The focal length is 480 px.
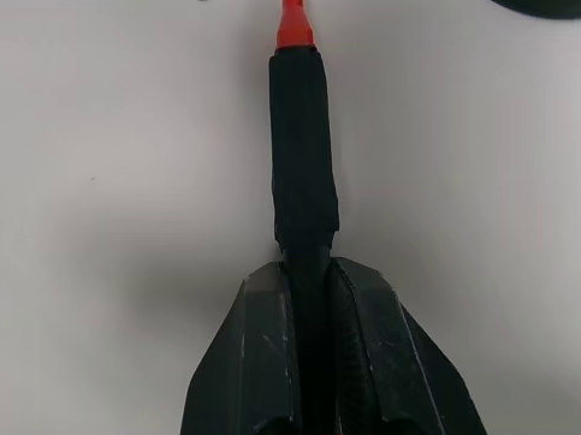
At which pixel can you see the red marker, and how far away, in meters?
(302, 136), 0.101 meters

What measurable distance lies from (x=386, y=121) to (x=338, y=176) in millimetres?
18

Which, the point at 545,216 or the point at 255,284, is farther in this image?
the point at 545,216

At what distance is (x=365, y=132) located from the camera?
110 millimetres

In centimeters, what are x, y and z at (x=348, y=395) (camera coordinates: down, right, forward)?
(2.7, 0.9, 7.1)

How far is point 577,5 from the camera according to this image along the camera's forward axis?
12.3cm

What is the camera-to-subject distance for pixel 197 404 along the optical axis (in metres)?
0.06

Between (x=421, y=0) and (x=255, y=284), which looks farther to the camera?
(x=421, y=0)

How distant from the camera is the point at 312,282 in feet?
0.30

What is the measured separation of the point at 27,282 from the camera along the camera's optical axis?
0.332 ft

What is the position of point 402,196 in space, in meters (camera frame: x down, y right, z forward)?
(-0.005, 0.025, 0.107)

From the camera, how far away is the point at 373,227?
0.10 m

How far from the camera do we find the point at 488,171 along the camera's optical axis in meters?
0.11

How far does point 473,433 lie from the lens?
0.06 metres

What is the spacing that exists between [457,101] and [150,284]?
83mm

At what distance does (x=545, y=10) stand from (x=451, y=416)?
11.0 cm

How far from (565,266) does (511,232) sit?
14 millimetres

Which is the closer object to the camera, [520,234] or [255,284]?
[255,284]
